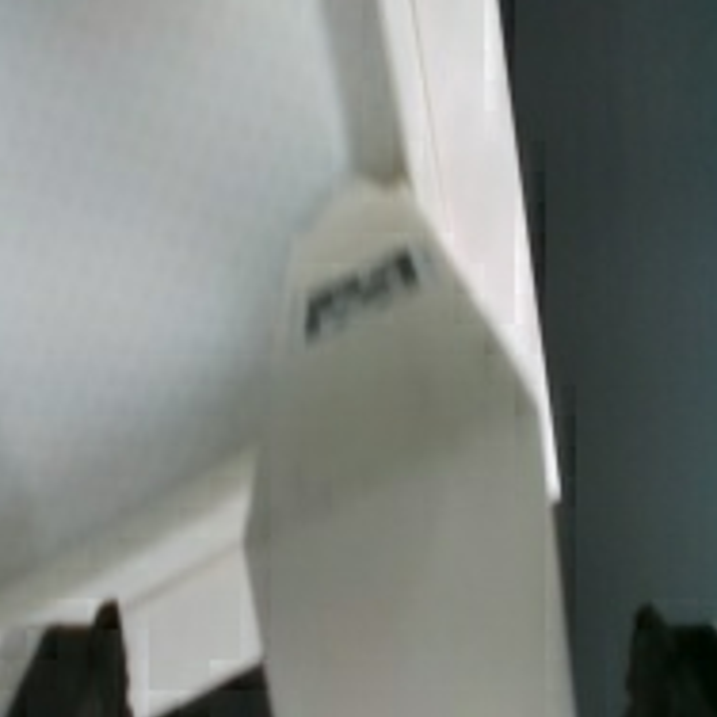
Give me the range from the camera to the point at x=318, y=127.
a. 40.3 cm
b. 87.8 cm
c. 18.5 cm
c. 18.5 cm
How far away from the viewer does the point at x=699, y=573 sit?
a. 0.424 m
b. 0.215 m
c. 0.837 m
b. 0.215 m
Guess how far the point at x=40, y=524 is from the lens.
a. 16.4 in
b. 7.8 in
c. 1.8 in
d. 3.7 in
b. 7.8 in
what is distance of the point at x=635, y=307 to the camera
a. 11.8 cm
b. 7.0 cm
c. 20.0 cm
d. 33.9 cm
c. 20.0 cm
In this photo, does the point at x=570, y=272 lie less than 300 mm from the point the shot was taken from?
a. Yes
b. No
a. Yes
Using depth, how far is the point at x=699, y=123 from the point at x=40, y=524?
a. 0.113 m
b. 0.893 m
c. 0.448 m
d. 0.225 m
d. 0.225 m
